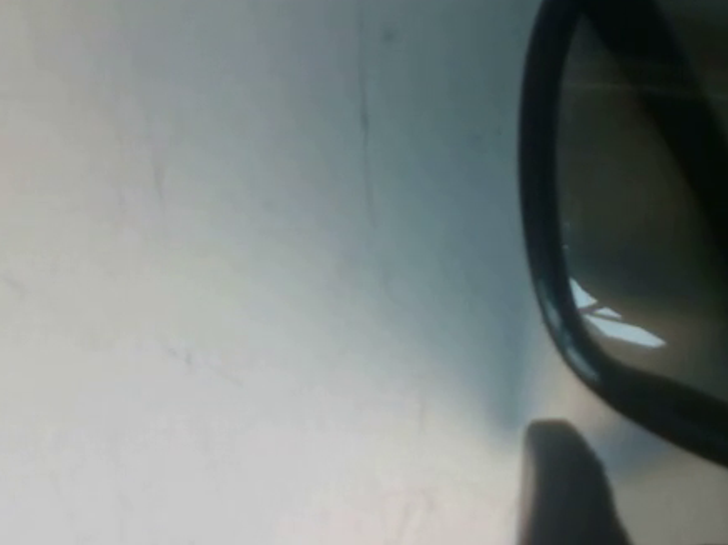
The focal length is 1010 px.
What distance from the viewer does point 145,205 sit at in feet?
0.445

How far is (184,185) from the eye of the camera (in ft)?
0.443

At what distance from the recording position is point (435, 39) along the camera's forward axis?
0.429ft

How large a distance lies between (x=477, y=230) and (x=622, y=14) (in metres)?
0.033

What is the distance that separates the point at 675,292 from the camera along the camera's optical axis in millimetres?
136

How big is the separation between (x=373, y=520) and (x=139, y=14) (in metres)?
0.077

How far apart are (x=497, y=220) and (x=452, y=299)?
12 millimetres

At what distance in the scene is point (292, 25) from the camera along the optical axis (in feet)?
0.427

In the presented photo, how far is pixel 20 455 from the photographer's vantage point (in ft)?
0.473

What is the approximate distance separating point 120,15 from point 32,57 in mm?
13

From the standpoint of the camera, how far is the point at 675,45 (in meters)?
0.127

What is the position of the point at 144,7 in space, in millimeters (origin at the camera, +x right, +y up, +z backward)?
(-28, 33, -130)

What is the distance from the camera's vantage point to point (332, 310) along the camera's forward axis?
0.140 metres

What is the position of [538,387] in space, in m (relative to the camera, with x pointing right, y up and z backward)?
(0.025, -0.016, -0.143)

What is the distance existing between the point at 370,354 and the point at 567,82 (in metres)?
0.045

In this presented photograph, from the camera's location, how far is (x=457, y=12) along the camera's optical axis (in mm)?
130

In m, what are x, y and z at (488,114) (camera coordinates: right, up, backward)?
(0.016, 0.021, -0.133)
